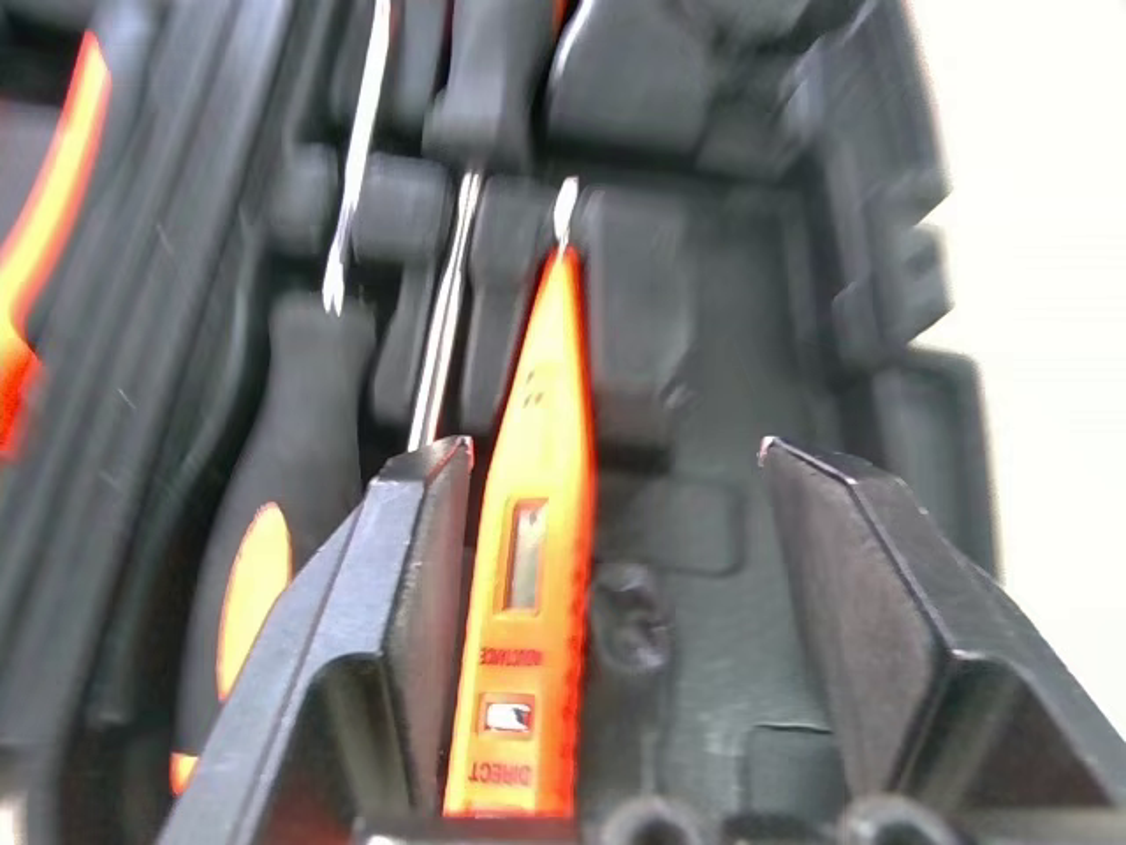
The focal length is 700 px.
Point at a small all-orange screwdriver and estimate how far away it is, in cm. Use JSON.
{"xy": [521, 661], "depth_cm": 9.4}
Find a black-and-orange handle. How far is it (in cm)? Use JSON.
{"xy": [294, 483], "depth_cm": 11.0}
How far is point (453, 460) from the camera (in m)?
0.131
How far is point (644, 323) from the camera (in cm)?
13.2
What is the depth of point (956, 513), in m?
0.107
